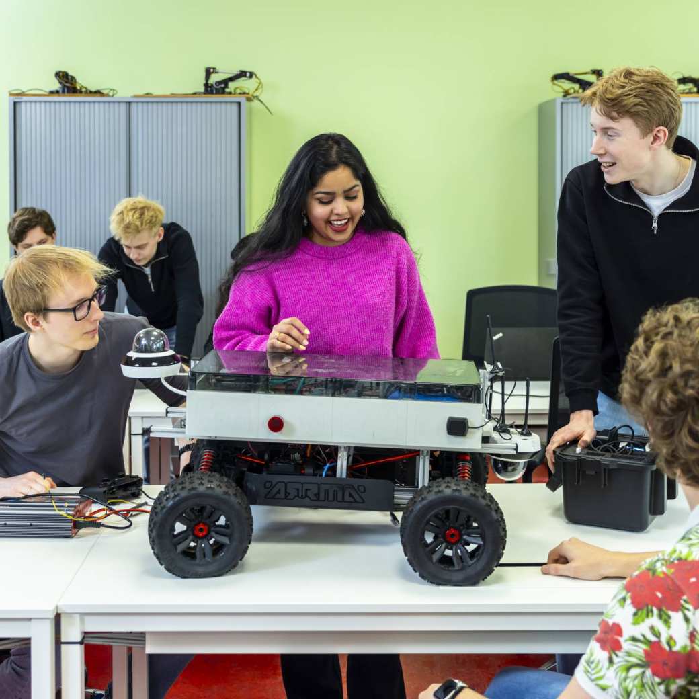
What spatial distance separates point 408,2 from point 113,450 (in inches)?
144

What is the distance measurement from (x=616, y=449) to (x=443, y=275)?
347 centimetres

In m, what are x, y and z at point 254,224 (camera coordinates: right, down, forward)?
(-0.53, -0.70, 5.05)

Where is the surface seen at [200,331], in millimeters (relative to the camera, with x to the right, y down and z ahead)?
(-775, -93, 4719)

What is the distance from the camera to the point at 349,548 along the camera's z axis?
167cm

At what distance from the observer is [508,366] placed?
143 inches

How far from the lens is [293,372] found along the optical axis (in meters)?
1.62

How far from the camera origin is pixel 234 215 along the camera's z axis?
469 cm

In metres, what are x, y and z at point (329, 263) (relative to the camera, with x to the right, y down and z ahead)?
(-0.05, -0.19, 2.03)

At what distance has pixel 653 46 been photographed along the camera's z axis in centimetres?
507

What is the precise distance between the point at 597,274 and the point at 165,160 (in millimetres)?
3104

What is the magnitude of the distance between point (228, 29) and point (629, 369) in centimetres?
441

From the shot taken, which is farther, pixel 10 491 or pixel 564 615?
pixel 10 491

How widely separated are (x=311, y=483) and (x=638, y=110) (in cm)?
102

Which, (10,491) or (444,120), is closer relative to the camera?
(10,491)

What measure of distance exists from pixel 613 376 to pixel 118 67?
3.82 metres

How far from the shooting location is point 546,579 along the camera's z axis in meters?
1.54

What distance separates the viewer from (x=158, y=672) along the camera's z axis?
73.4 inches

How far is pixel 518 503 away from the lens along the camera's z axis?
1.97m

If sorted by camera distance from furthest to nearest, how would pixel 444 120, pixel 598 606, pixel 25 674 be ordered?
pixel 444 120
pixel 25 674
pixel 598 606

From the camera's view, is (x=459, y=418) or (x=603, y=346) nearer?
(x=459, y=418)

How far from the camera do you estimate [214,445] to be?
5.44ft

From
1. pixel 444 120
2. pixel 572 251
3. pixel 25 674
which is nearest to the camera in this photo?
pixel 25 674
